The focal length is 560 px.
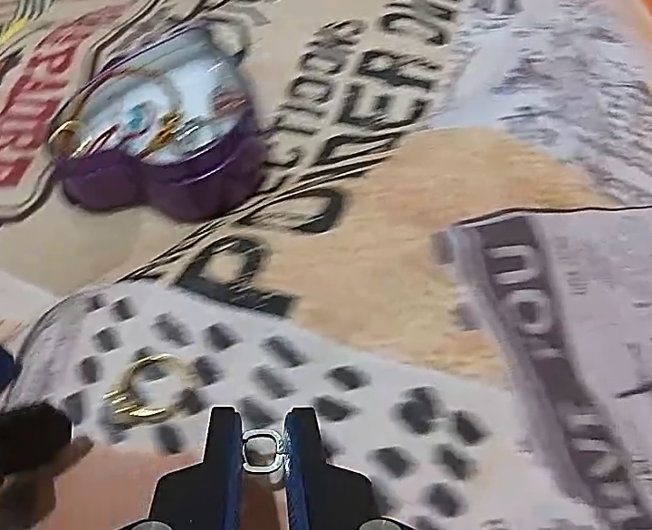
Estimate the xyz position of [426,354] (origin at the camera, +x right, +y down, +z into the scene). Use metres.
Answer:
(0.028, 0.025, 0.153)

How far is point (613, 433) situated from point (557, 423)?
2.1 centimetres

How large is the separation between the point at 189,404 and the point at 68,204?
149 mm

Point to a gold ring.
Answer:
(155, 389)

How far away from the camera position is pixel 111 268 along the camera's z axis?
0.216 meters

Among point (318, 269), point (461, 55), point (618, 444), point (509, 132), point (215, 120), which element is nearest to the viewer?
point (618, 444)

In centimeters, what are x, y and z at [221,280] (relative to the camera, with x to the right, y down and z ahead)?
(-3.2, 0.5, 17.2)

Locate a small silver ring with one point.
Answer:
[262,452]

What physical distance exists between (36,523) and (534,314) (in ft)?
0.508

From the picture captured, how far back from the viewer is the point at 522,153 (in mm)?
204

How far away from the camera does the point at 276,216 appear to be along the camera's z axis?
190 millimetres

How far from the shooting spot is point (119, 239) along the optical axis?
231mm

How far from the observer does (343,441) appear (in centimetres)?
13.6

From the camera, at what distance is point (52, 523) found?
11.8 cm

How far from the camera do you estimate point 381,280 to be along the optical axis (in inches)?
6.64

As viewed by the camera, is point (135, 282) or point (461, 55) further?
point (461, 55)

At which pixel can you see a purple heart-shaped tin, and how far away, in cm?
[162,144], 23.0 cm

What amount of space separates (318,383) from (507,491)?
0.190 ft

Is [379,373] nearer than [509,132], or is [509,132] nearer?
[379,373]

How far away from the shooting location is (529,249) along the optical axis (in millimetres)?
177
